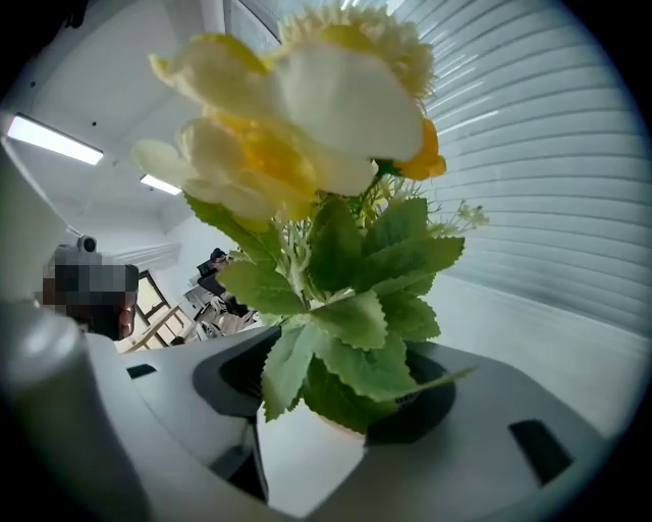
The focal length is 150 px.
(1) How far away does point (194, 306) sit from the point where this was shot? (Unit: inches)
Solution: That's 133.5 inches.
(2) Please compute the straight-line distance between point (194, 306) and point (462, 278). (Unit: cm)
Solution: approx 514.1 centimeters
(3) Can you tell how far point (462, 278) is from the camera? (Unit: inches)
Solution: Somewhere near 9.7 inches.
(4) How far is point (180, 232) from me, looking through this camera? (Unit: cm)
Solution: Around 337.4 centimeters.
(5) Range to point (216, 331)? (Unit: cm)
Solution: Roughly 184.6 centimeters.
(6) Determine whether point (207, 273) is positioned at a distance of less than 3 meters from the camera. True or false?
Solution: True
